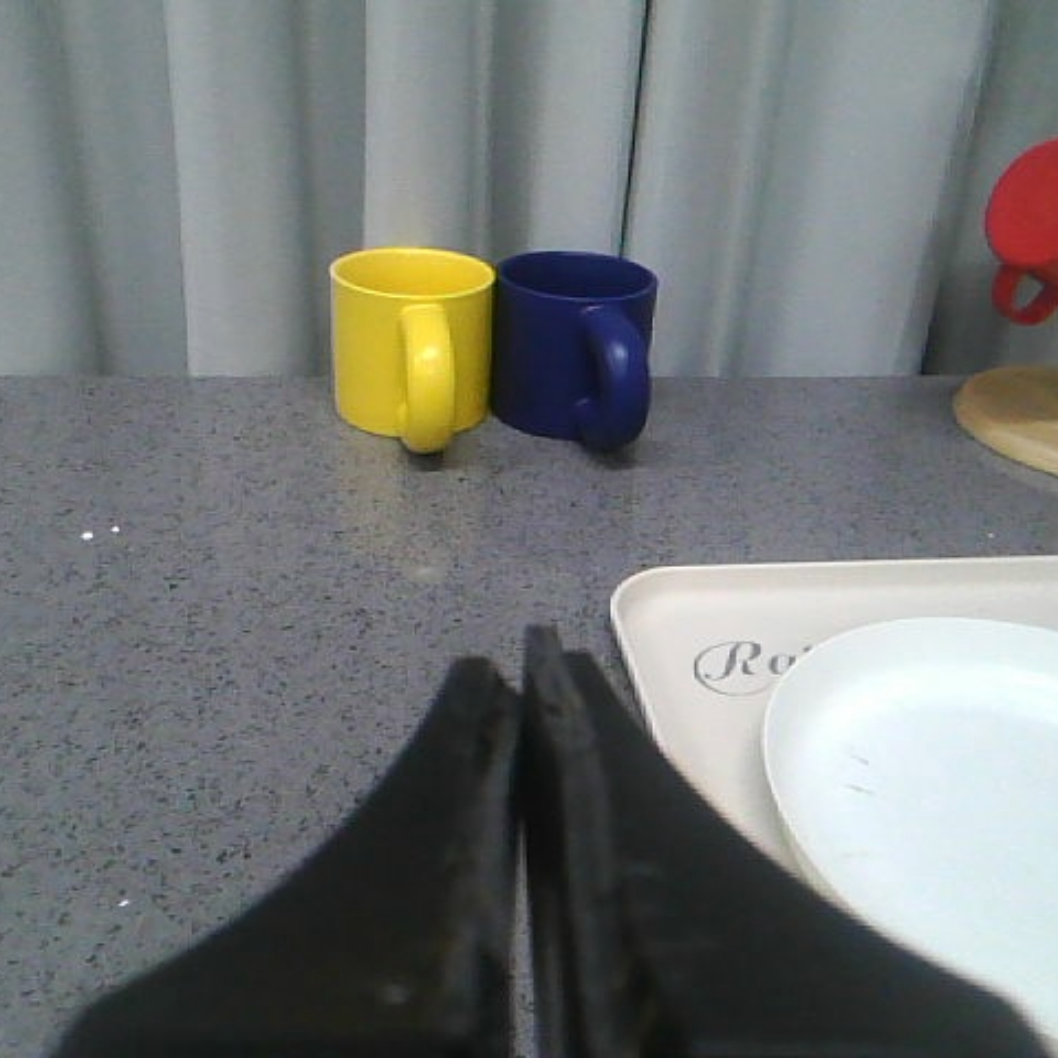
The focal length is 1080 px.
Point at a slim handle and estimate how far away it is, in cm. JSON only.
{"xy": [611, 417], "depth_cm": 54.9}
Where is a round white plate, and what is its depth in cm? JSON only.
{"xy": [992, 787], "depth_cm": 35.8}
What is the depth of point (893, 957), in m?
0.064
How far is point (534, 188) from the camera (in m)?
0.627
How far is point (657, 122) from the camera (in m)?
0.598
